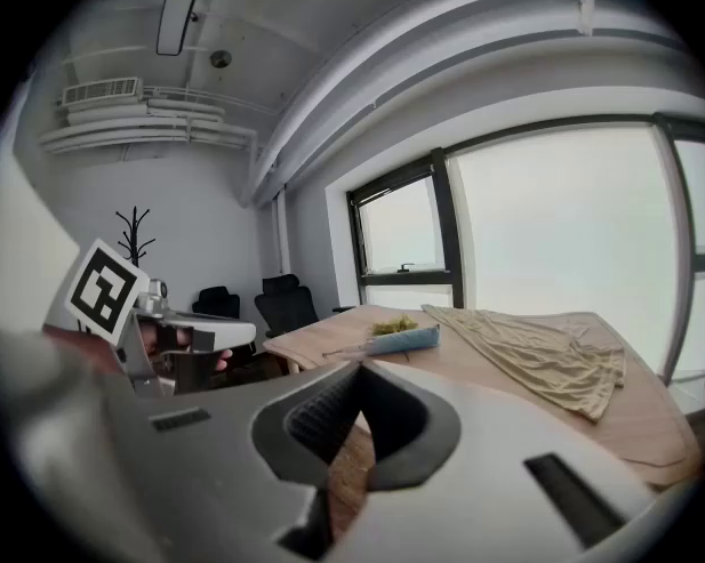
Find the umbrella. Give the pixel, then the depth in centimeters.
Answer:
(402, 342), 55.6 centimeters

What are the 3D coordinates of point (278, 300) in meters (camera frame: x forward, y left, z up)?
(1.417, 0.635, -0.169)

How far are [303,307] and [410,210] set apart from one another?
4.061ft

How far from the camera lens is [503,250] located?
0.866 m

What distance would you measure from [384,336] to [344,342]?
211 mm

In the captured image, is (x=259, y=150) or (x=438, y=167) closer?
(x=438, y=167)

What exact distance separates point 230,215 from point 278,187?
780 millimetres

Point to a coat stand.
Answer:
(135, 231)

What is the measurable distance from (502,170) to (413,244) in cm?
83.8

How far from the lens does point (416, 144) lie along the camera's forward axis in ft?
2.928

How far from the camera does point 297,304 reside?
149.8 cm

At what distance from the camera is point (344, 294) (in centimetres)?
157.0

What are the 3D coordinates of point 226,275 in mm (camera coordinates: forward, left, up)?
(1781, 1471, 55)

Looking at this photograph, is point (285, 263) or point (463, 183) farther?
point (285, 263)

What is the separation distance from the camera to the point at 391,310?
108.3 cm

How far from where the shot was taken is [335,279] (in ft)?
4.986

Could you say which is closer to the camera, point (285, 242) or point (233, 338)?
point (233, 338)

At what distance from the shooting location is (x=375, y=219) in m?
1.554

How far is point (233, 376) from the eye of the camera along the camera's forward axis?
169.8cm
